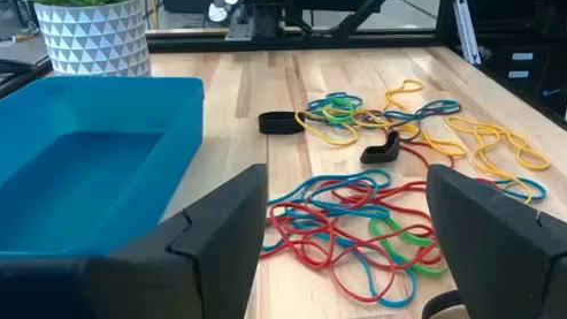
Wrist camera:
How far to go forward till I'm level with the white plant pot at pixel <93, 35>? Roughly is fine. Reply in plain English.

Counting only the direction the gripper points, the white plant pot at pixel <93, 35> is ahead of the jaw tips by 33cm.

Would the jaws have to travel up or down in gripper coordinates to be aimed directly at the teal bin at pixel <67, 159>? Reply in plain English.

In the gripper's own frame, the vertical direction toward the teal bin at pixel <67, 159> is down.

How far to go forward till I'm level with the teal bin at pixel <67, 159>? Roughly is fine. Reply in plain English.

Counting only the direction the gripper points, the teal bin at pixel <67, 159> is ahead of the jaw tips by 18cm.

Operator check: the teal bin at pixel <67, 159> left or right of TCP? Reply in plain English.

The side of the gripper that the teal bin at pixel <67, 159> is on is the left.

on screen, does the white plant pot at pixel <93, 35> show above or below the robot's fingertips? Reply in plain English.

In the frame, the white plant pot at pixel <93, 35> is above the robot's fingertips.

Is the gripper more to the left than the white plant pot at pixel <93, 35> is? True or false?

false

